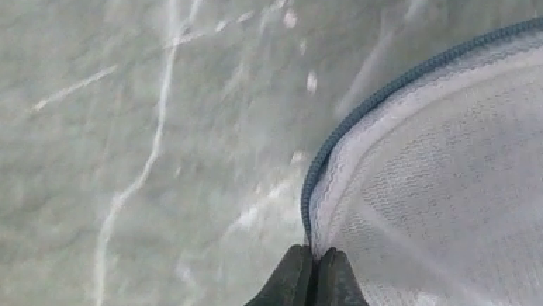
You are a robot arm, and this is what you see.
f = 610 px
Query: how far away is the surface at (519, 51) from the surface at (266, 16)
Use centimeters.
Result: 5.8
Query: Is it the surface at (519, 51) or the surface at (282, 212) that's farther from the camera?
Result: surface at (282, 212)
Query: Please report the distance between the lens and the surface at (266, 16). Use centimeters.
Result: 14.6
